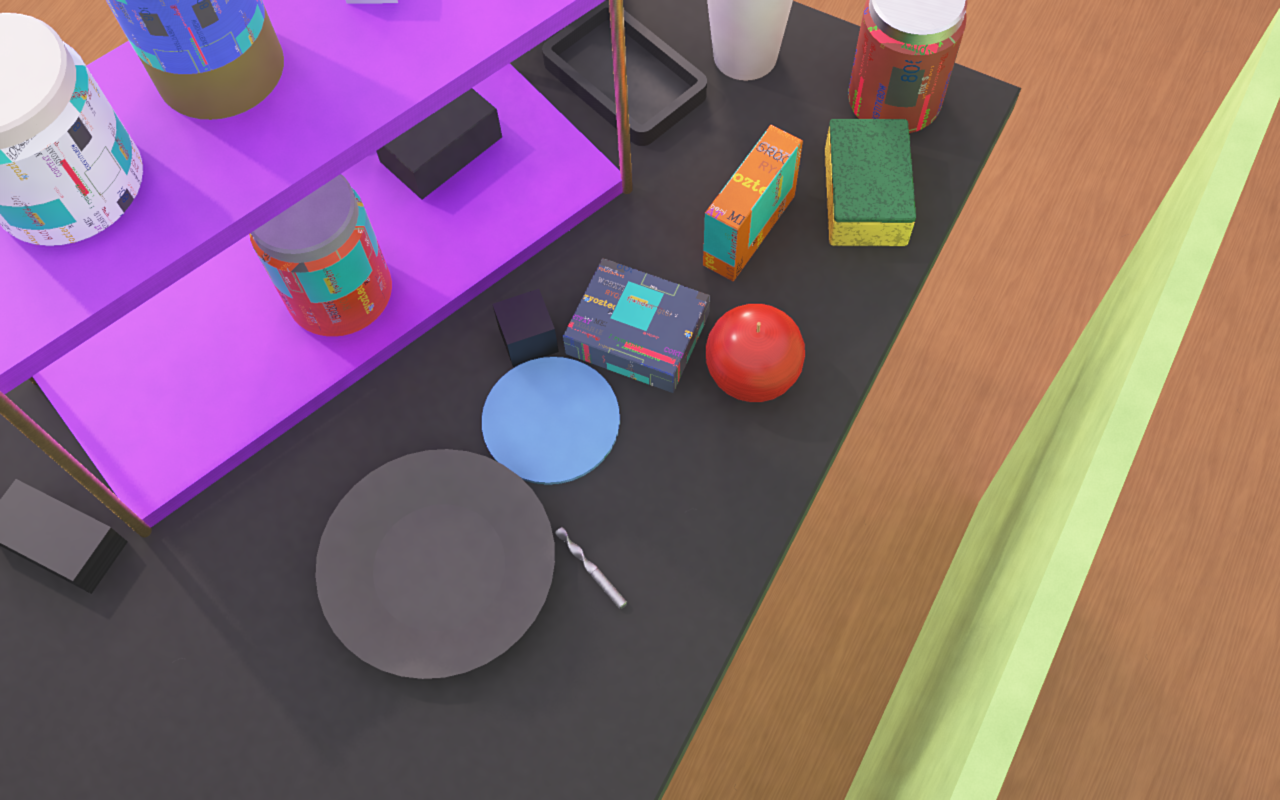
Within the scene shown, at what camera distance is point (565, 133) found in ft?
3.216

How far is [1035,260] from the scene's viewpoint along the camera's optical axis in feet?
6.056

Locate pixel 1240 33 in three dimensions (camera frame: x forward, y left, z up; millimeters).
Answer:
(2017, -958, 585)

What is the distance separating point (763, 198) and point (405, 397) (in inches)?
11.46

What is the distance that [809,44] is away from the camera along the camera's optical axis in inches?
40.65

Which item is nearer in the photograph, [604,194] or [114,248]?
[114,248]

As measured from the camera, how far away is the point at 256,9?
27.53 inches

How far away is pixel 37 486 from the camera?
34.67 inches

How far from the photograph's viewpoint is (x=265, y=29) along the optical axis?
71.5cm

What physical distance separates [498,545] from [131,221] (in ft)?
1.014

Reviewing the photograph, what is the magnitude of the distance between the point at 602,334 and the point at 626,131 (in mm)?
148

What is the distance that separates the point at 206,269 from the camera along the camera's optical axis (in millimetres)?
935

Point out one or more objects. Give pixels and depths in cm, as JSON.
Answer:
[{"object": "tray", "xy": [649, 69], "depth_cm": 102.2}]

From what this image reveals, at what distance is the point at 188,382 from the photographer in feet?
2.936

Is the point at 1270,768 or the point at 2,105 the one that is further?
the point at 1270,768

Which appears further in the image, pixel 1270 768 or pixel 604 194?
pixel 1270 768

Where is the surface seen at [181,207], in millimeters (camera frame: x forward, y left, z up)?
(706, 256, 108)

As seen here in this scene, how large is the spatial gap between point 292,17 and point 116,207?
0.164 meters
